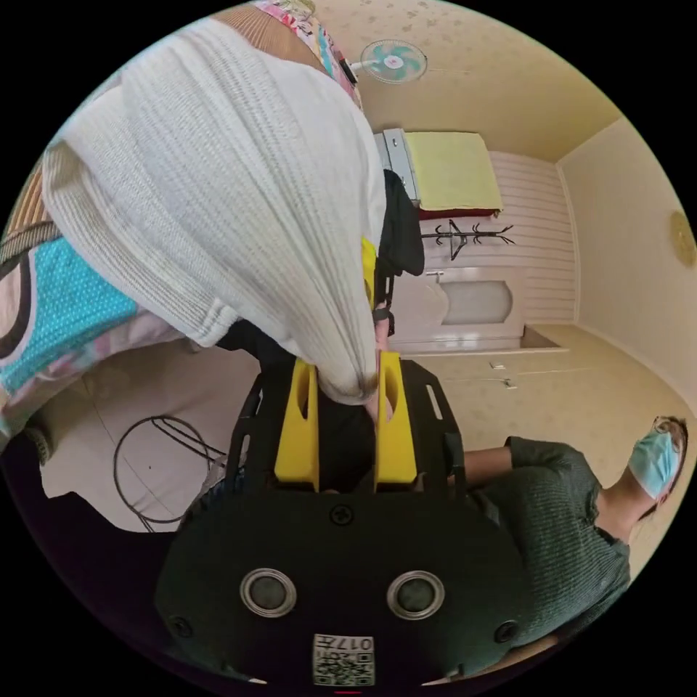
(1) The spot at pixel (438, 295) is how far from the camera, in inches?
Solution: 86.4 in
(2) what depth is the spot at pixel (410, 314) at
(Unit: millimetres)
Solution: 2390 mm
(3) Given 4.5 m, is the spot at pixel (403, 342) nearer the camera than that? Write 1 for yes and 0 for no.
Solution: 1
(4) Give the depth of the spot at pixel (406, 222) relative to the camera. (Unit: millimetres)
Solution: 606 mm
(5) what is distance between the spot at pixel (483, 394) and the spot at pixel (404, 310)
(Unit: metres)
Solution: 1.574 m
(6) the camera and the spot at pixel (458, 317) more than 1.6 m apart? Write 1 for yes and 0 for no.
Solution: 1
